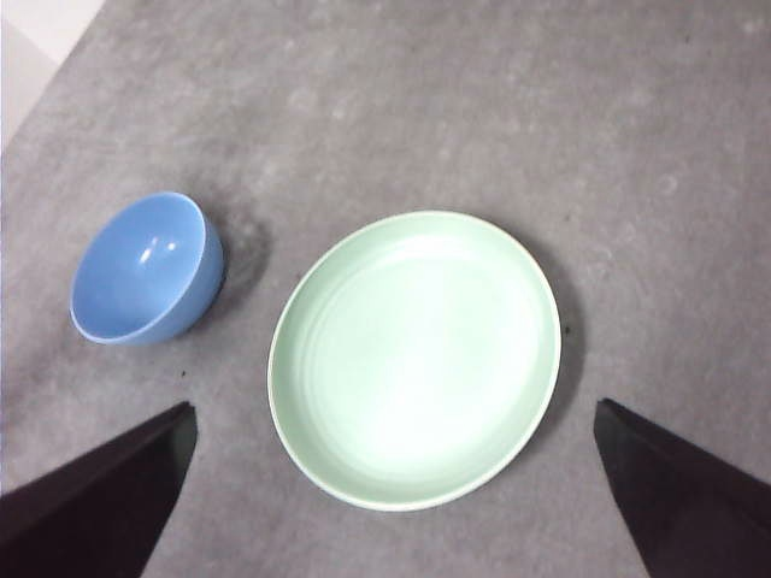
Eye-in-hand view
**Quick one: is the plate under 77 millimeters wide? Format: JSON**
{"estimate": false}

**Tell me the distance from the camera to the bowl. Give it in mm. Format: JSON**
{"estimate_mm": 494}

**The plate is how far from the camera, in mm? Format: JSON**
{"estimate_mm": 364}

